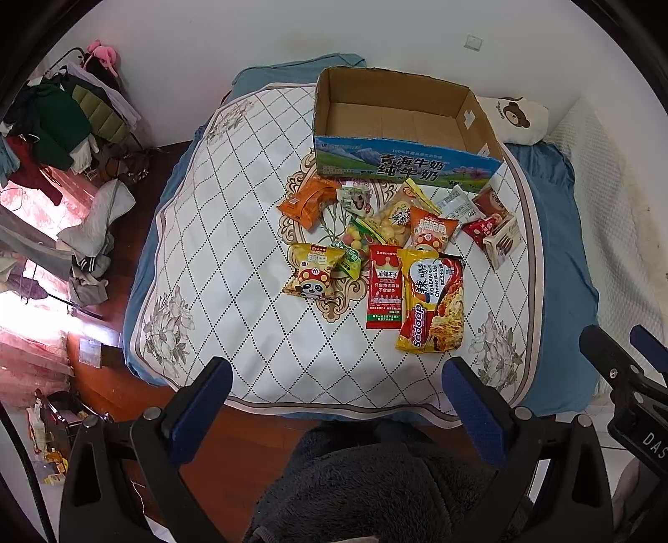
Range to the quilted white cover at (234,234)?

41.5 cm

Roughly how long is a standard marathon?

About 42.2 km

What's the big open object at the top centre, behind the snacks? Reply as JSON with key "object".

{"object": "cardboard box"}

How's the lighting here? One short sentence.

The room is lit well enough to see clearly, with a bright patch by the pink curtain on the left.

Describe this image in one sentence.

Assorted snack packets and an open cardboard box sit on a white diamond-patterned cover, with dark gripper arms in the foreground and clothes hanging on the left.

